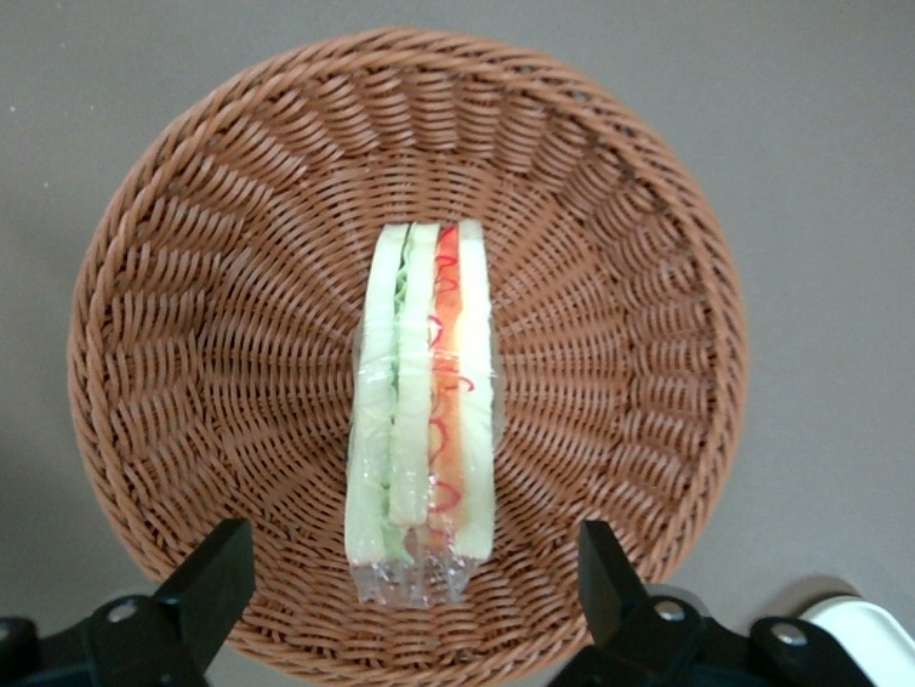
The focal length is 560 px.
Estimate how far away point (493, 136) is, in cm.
25.6
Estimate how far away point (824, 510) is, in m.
0.32
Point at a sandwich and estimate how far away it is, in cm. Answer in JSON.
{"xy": [425, 412], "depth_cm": 19.6}
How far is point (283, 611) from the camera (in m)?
0.27
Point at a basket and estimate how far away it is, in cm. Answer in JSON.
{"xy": [188, 359], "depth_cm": 27.2}
